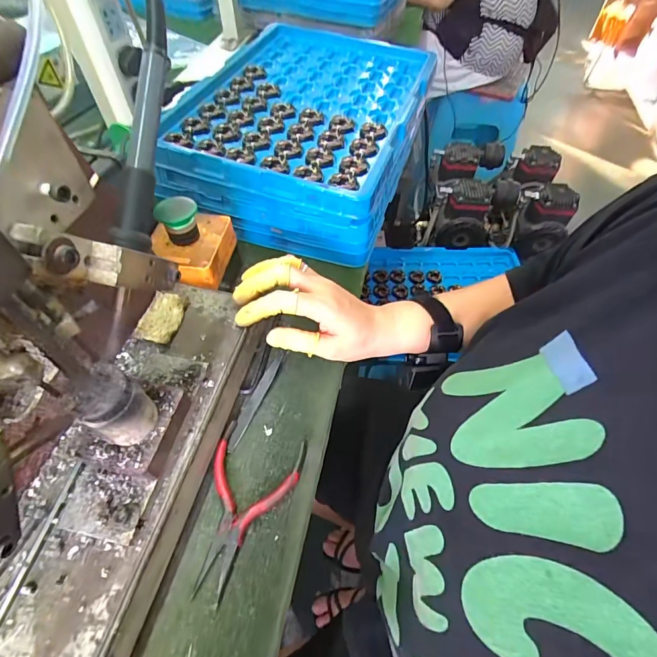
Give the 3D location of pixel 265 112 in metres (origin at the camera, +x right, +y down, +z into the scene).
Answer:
(-0.078, -0.267, 0.473)

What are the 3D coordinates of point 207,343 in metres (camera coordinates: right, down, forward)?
(-0.103, 0.013, 0.326)

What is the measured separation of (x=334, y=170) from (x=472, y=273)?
0.515 meters

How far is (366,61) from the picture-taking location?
1.854ft

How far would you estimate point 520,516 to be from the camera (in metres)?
0.194

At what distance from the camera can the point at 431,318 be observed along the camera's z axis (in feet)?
1.234

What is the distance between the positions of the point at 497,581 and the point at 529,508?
0.040 m

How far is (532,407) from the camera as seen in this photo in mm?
208

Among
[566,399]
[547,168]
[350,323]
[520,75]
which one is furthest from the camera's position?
[520,75]

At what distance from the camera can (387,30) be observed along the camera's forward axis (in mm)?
855

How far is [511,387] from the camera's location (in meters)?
0.223

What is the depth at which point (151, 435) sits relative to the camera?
0.821 feet

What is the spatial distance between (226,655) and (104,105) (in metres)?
0.640

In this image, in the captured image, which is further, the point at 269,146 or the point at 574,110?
the point at 574,110

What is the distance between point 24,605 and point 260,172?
1.231 feet

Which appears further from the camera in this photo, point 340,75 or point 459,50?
point 459,50

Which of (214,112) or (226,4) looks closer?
(214,112)

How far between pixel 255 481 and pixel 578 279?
0.270m

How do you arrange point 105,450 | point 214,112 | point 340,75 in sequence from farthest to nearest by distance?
1. point 340,75
2. point 214,112
3. point 105,450

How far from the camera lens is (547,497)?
0.187 m

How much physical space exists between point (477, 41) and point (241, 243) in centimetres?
115.8

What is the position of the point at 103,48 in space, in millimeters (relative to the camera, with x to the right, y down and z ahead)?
(-274, -341, 467)

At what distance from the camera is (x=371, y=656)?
1.101ft
